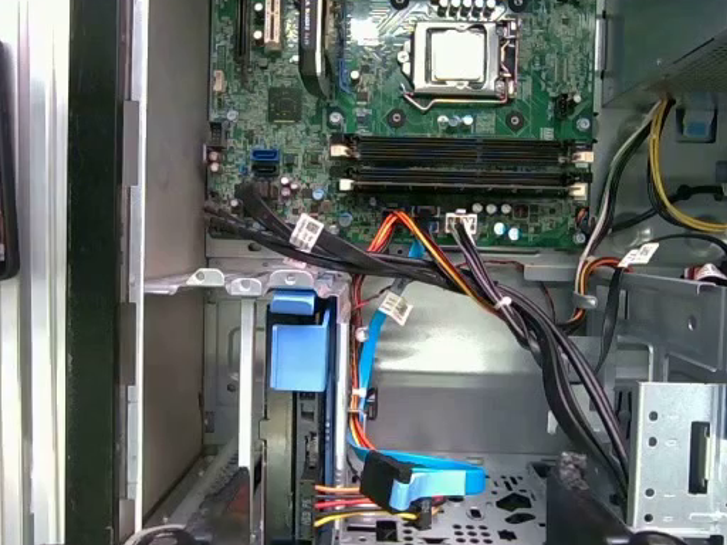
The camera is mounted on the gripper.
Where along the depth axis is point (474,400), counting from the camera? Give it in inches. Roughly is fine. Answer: approx. 15 inches
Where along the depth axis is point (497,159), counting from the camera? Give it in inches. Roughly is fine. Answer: approx. 14 inches
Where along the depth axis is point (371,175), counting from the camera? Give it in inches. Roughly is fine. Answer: approx. 14 inches
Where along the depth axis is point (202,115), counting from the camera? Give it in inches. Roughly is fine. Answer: approx. 14 inches
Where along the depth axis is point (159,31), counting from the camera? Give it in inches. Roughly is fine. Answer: approx. 11 inches
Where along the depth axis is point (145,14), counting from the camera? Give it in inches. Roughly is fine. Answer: approx. 8 inches
